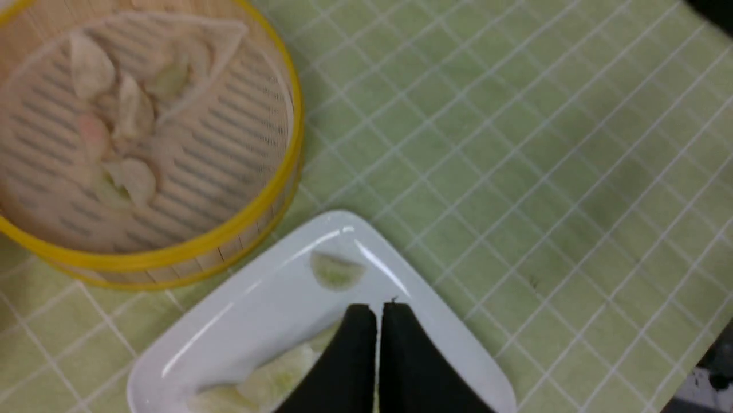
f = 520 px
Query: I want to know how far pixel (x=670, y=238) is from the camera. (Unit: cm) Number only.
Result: 50.8
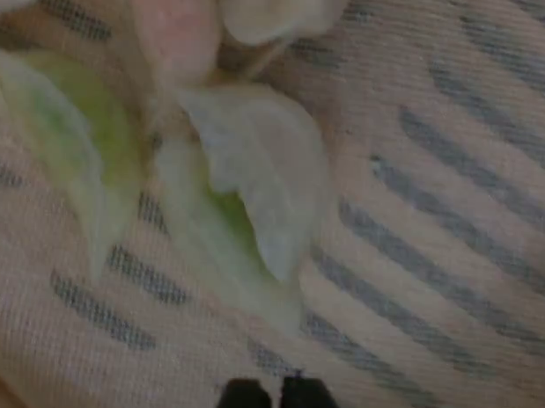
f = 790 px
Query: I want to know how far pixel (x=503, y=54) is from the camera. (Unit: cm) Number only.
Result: 20.1
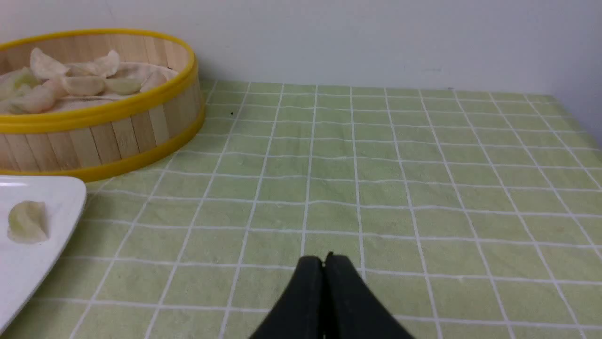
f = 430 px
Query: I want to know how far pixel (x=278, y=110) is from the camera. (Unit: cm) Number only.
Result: 53.8
